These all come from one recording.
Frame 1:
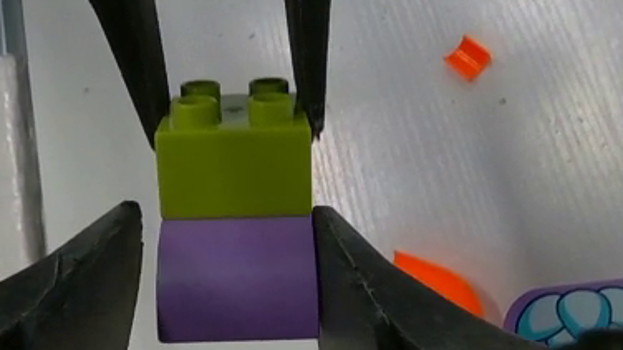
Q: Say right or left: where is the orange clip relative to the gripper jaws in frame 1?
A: right
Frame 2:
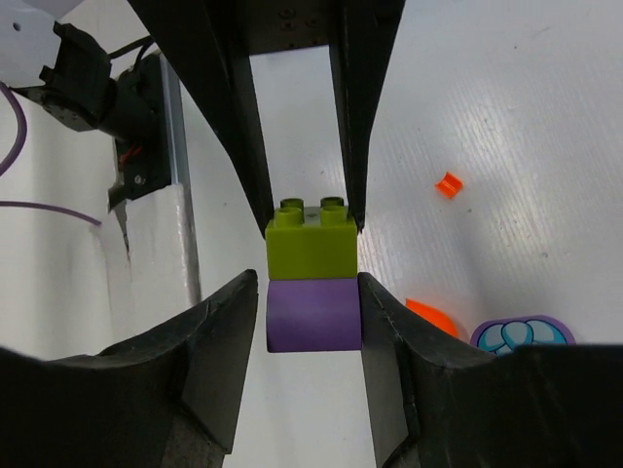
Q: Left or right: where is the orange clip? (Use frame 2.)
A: right
